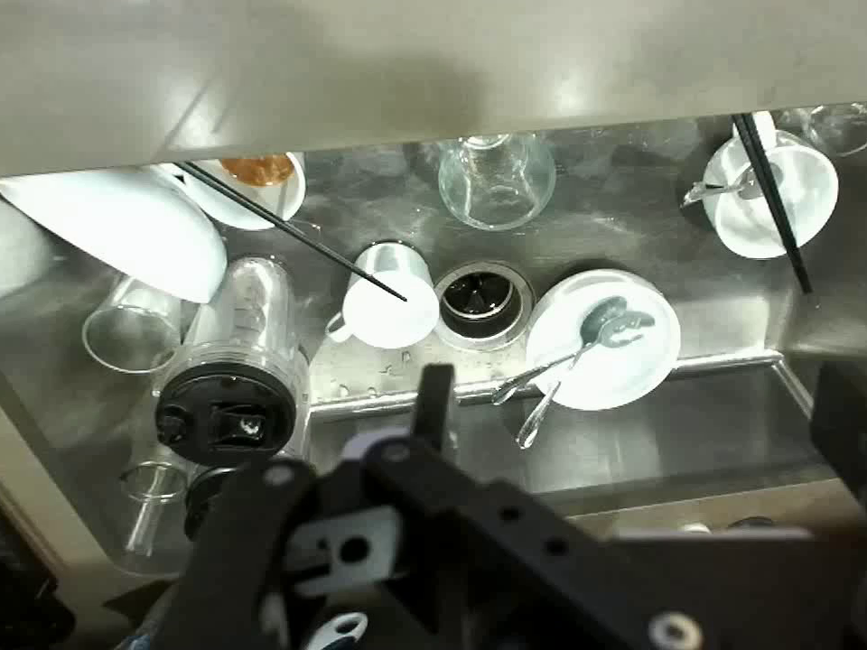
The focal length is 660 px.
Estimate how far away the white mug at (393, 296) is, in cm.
63.5
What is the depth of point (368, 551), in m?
0.116
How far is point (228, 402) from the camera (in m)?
0.479
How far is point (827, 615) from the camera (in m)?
0.082
